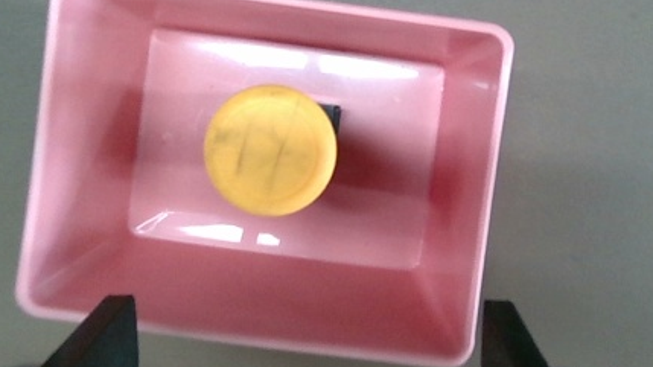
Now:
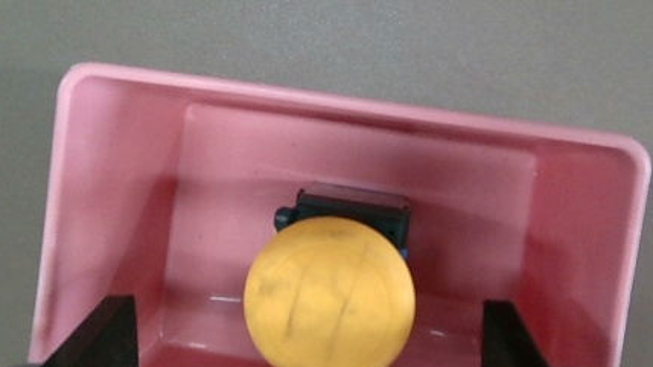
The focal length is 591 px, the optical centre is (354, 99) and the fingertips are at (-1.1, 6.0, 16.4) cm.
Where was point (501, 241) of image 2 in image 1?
[417, 145]
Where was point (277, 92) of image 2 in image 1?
out of view
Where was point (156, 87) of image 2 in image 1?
out of view
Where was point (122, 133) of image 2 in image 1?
[101, 38]
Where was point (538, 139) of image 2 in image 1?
[439, 35]
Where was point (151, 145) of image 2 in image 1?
[123, 58]
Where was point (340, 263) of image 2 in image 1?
[277, 115]
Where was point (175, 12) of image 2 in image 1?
out of view
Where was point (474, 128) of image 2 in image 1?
[389, 21]
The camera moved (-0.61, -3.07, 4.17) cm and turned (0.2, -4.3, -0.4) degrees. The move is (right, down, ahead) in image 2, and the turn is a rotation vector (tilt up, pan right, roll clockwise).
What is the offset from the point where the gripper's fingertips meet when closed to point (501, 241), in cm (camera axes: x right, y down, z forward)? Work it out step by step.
Match in image 1: (417, 145)
Lens distortion: small
Corrected for the turn = (417, 145) rotated by (-0.2, 4.3, 0.4) degrees = (462, 148)
Shift in y = 148 - 241 = -93 px
Pixels from centre = 148 - 99 = 49 px
Depth = (focal length · move down - pixels from centre · move ahead) / shift = (591 · (-3.07) - 49 · 4.17) / (-93) = (-1814.37 - 204.33) / (-93) = -2018.7 / (-93) = 21.7 cm
Right of the camera = (x - centre x) · depth / focal length = (501 - 354) · 21.7 / 591 = 5.4 cm
Down from the camera = (y - centre y) · depth / focal length = (241 - 99) · 21.7 / 591 = 5.2 cm
From the fingertips = (right, down, depth) - fingertips = (5.4, 5.2, 21.7) - (-1.1, 6.0, 16.4) = (6.5, -0.8, 5.3) cm
Is that point where the fingertips would close? no
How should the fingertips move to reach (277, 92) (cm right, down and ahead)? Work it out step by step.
Match in image 1: out of view, so can't triangulate
Estimated depth ≈ 14.6 cm
Right of the camera = (x - centre x) · depth / focal length = (277 - 354) · 14.6 / 591 = -1.9 cm
Down from the camera = (y - centre y) · depth / focal length = (92 - 99) · 14.6 / 591 = -0.2 cm
From the fingertips = (right, down, depth) - fingertips = (-1.9, -0.2, 14.6) - (-1.1, 6.0, 16.4) = (-0.8, -6.2, -1.8) cm
Is that point where the fingertips would close? no
